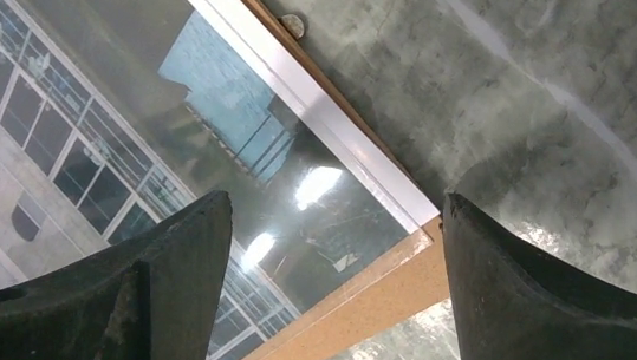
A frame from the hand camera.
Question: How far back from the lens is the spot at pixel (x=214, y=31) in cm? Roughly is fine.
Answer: 16

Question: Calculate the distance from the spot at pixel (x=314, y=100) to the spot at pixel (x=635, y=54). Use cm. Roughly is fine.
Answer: 9

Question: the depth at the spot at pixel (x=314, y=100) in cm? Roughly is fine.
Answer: 16

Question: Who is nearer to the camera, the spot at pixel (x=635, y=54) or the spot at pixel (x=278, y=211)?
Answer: spot at pixel (x=635, y=54)

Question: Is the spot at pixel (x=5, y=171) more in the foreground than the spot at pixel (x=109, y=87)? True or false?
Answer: false

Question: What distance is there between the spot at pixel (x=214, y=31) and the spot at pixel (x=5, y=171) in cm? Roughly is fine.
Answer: 15

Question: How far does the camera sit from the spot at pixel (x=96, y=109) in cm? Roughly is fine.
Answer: 20

